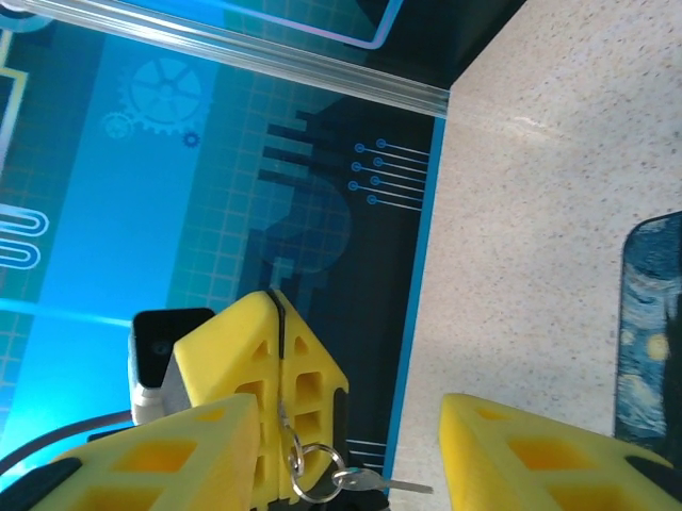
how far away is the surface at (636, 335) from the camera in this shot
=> approximately 192 millimeters
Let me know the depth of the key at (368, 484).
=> approximately 165 millimeters
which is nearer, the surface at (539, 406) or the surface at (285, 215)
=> the surface at (539, 406)
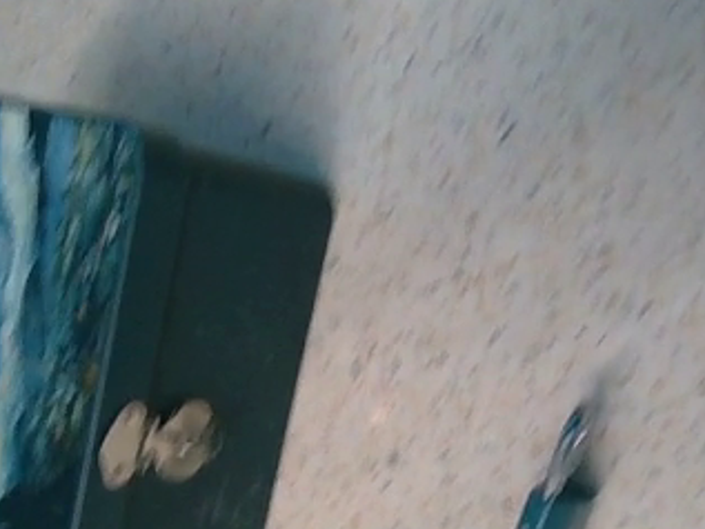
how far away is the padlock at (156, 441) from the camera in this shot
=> approximately 252 millimeters
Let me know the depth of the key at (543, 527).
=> approximately 202 millimeters
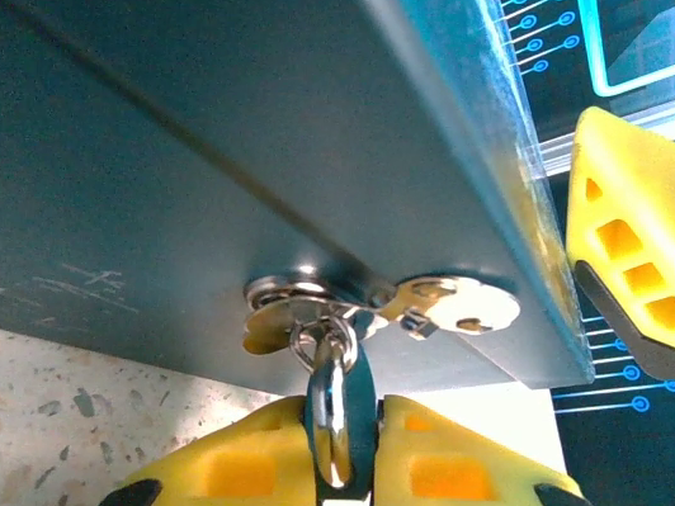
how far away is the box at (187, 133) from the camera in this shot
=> approximately 49 millimeters
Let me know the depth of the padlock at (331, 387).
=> approximately 75 millimeters
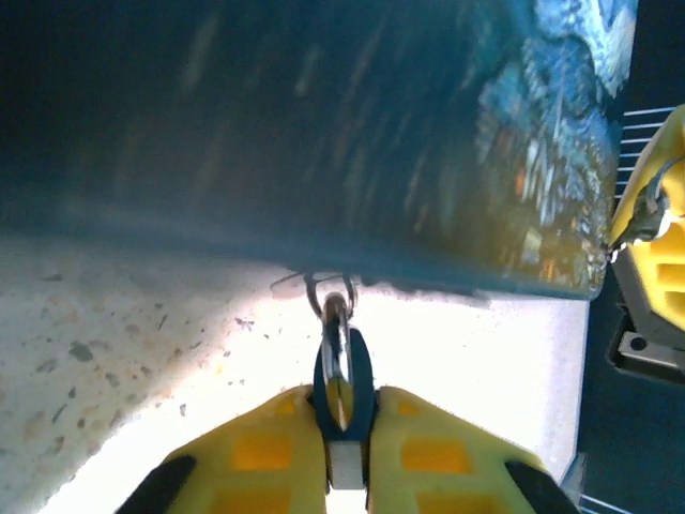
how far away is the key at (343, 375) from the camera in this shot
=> approximately 77 millimeters
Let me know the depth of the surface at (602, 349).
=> approximately 577 millimeters
